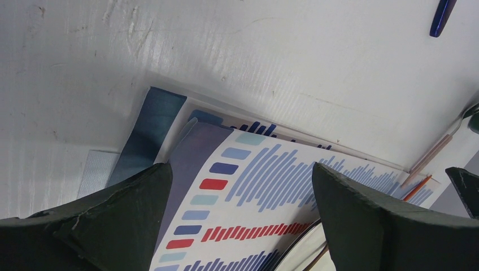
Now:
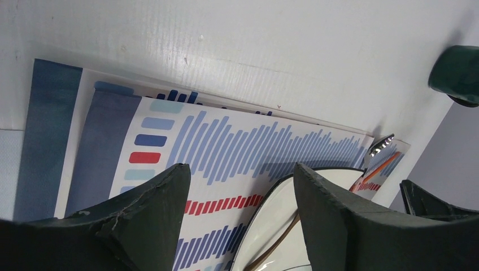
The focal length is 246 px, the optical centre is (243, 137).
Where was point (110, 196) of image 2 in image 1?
[174, 219]
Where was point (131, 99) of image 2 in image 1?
[221, 129]
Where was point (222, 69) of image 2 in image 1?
[301, 103]
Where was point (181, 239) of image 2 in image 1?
[221, 262]
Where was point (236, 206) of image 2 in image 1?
[277, 233]
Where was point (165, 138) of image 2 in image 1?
[236, 166]
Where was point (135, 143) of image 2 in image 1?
[210, 170]
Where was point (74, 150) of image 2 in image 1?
hidden
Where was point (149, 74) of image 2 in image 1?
[239, 105]
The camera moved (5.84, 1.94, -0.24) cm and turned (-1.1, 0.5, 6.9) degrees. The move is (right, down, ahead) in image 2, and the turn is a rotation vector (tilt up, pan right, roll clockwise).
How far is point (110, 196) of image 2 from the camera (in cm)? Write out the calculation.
In image 1: (174, 219)
Lens distortion: small
Without the rotation = (174, 219) rotated by (1.1, -0.5, -6.9) degrees = (182, 222)
Shift in x = 182 - 110 = 72 px
Pixels from centre = 182 - 243 = -61 px
Depth = (focal length * move right - pixels from centre * move ahead) / shift = (246 * 5.84 - (-61) * (-0.24)) / 72 = (1436.64 - 14.64) / 72 = 1422 / 72 = 19.8 cm
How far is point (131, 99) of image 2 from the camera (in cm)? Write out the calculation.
In image 1: (221, 129)
Lens distortion: small
Without the rotation = (221, 129) rotated by (1.1, -0.5, -6.9) degrees = (218, 127)
Shift in x = 218 - 131 = 87 px
Pixels from centre = 218 - 243 = -25 px
Depth = (focal length * move right - pixels from centre * move ahead) / shift = (246 * 5.84 - (-25) * (-0.24)) / 87 = (1436.64 - 6) / 87 = 1430.64 / 87 = 16.4 cm
